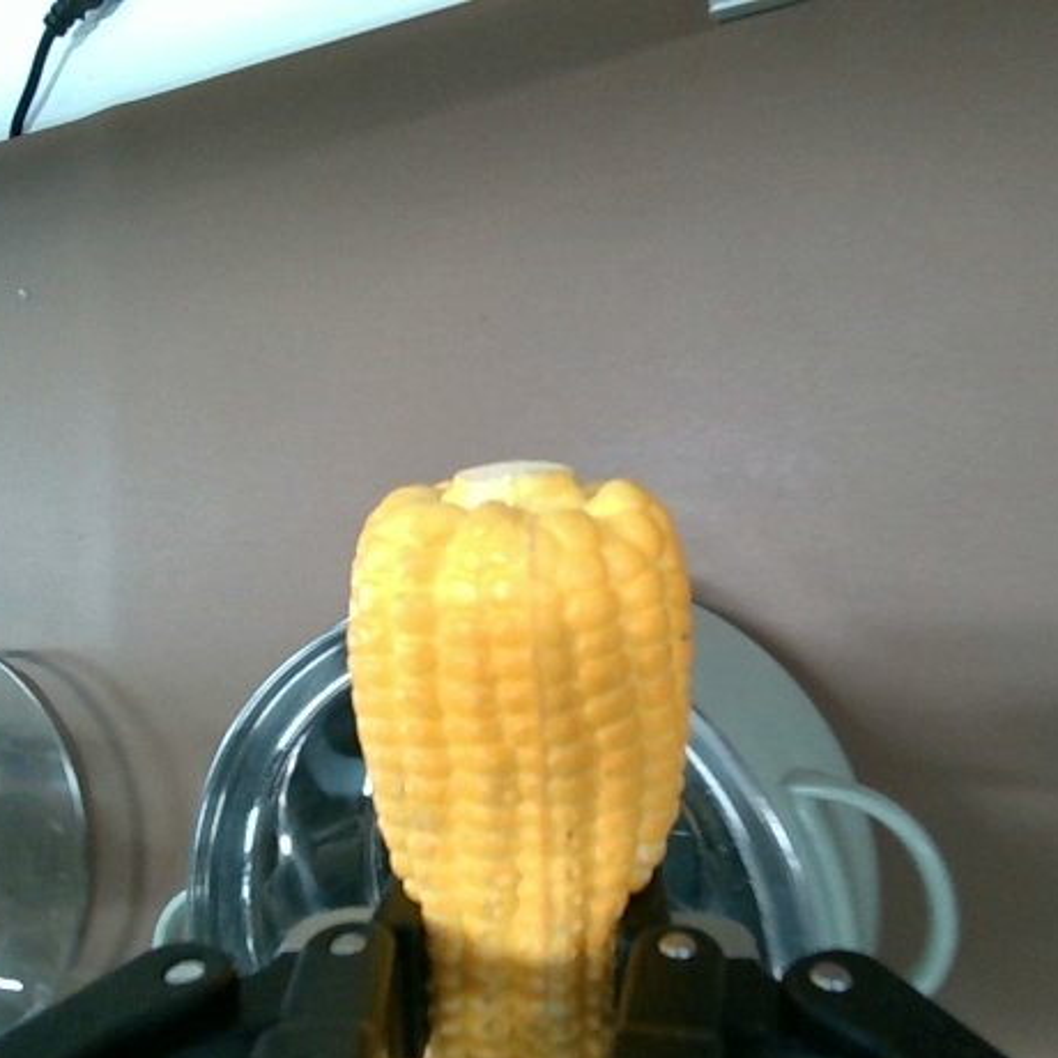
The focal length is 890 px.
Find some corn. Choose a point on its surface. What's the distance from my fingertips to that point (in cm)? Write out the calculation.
Where the fingertips would meet: pixel (540, 879), depth ≈ 16.4 cm
Corn: pixel (518, 596), depth ≈ 11.0 cm
Forward = object depth - fingertip depth = 11.0 - 16.4 = -5.4 cm
Right of the fingertips ≈ 0.1 cm
Down from the fingertips ≈ -5.5 cm
Total distance = sqrt(forward^2 + right^2 + down^2) = sqrt((-5.4)^2 + 0.1^2 + (-5.5)^2) = 7.7 cm
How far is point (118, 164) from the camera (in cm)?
53.9
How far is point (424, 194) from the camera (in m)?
0.46
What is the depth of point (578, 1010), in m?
0.12
